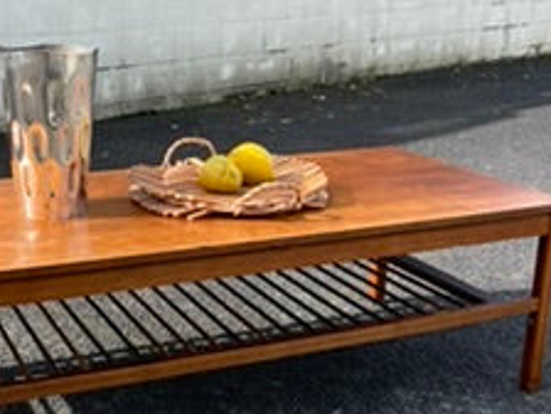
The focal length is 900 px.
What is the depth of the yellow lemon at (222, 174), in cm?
207.0
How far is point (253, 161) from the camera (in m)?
2.15
